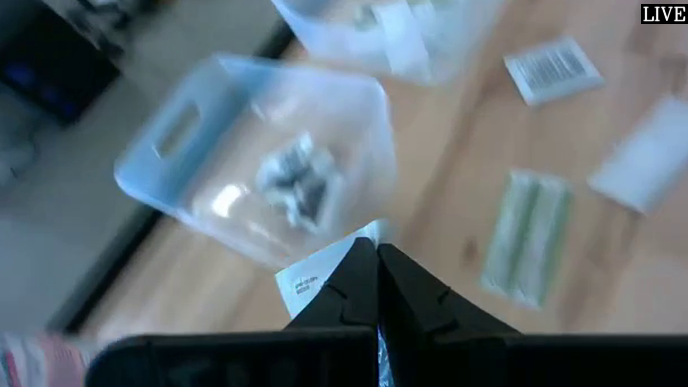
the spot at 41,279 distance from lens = 1711 millimetres.
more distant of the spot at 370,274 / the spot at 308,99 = The spot at 308,99.
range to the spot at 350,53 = 373 millimetres.
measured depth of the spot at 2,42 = 1862 millimetres.
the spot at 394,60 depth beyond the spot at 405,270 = 265 millimetres.
